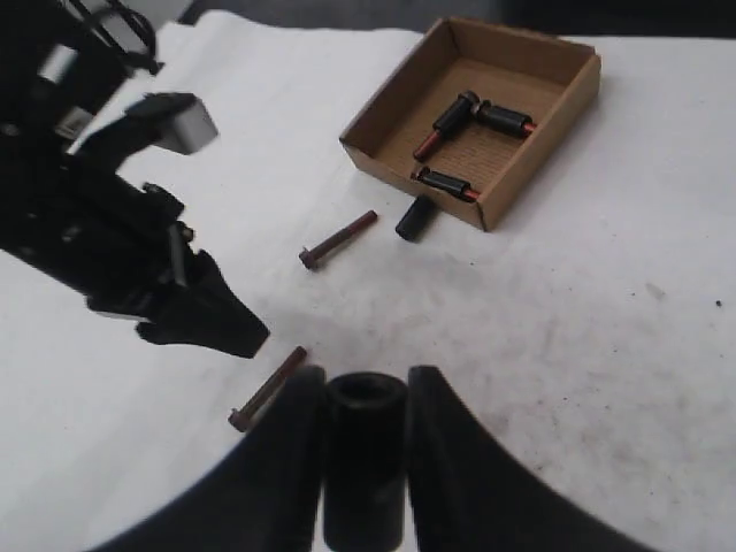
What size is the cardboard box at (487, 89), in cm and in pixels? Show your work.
True span ≈ 16.9 cm
Endpoints: (409, 192), (532, 32)
Apparent span = sqrt((532 - 409)^2 + (192 - 32)^2) = 202 px
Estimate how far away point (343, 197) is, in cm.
50.4
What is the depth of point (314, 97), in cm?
59.3
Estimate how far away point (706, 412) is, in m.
0.319
